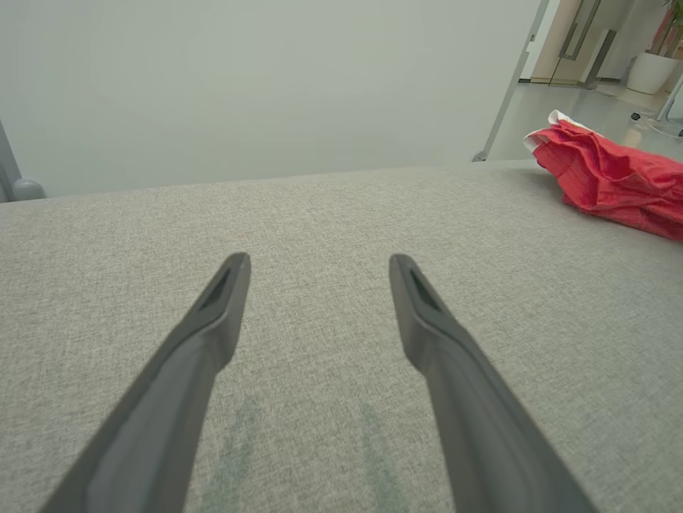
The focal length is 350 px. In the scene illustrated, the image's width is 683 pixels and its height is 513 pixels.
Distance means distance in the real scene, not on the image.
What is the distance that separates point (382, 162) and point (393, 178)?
409 mm

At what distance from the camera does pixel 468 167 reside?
0.418 m

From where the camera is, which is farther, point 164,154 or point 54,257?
point 164,154

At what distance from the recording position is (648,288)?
0.252 m

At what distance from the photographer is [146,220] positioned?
22.5 cm

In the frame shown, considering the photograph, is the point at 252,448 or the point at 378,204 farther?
the point at 378,204

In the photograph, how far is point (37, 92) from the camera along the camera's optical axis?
0.408m

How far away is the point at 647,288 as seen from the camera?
0.825ft

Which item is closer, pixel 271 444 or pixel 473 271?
pixel 271 444

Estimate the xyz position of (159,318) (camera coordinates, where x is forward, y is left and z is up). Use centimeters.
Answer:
(15.7, 8.6, -2.9)

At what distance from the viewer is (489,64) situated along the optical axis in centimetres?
71.0

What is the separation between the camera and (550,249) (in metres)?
0.268

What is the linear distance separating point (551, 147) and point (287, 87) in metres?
0.395

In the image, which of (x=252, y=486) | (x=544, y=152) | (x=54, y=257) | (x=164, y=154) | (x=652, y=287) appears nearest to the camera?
(x=252, y=486)

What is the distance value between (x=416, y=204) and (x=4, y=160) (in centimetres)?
56.6

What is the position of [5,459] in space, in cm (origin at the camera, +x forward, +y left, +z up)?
(10.1, 11.1, -6.8)

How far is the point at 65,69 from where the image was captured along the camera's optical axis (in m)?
0.408

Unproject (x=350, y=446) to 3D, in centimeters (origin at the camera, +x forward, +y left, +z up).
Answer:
(12.9, -0.3, -6.9)

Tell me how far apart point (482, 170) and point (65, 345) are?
413mm

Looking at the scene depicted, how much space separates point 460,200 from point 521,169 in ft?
0.531

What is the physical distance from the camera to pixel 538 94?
2945mm

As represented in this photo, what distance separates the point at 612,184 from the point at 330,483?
1.114ft

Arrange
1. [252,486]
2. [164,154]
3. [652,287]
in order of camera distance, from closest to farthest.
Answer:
[252,486] → [652,287] → [164,154]
